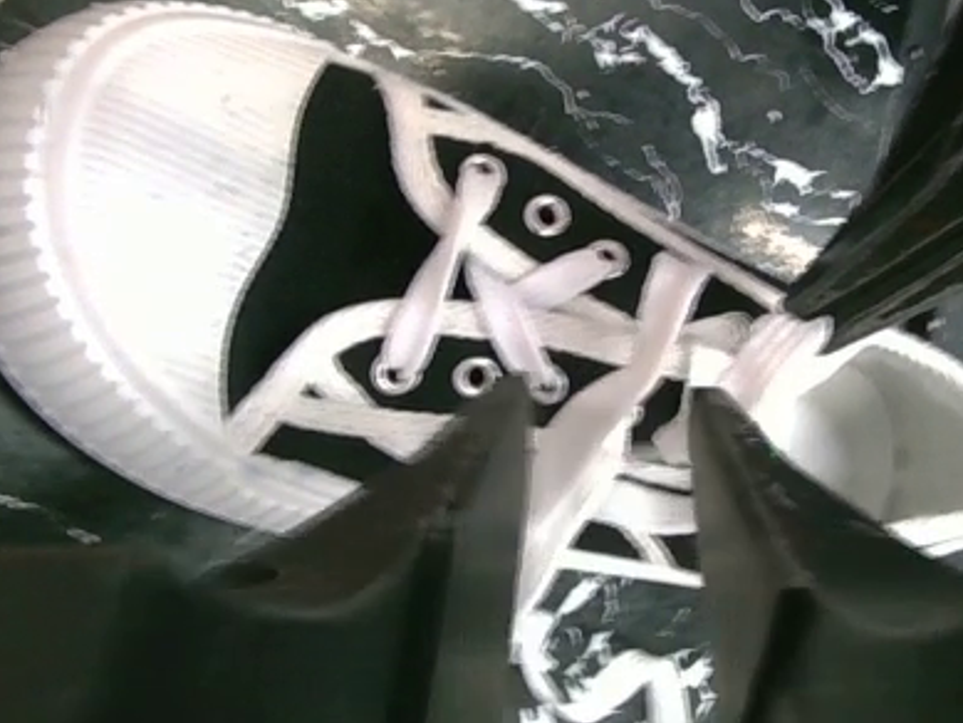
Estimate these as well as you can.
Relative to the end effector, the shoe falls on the left.
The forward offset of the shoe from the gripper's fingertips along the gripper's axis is 3 cm.
